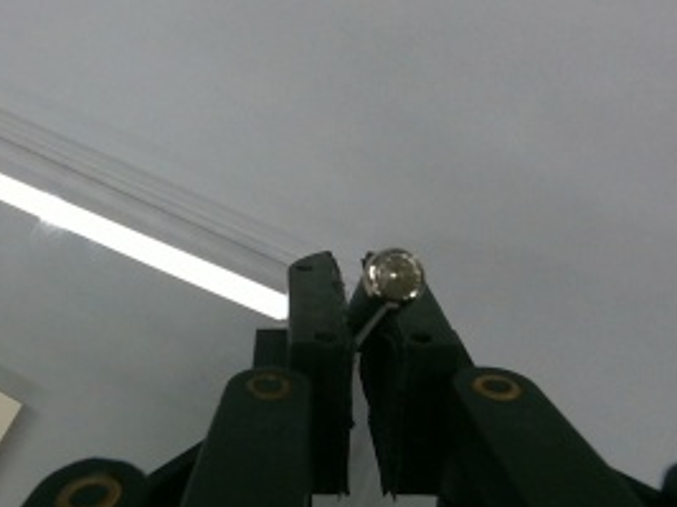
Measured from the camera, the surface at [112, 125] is 132 mm away.
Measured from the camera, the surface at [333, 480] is 77 mm away.
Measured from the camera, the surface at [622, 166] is 139 mm away.
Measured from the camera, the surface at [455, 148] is 137 mm away.
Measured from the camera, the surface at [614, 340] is 125 mm away.
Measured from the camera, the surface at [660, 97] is 145 mm away.
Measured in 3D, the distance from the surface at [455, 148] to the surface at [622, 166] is 41 mm.
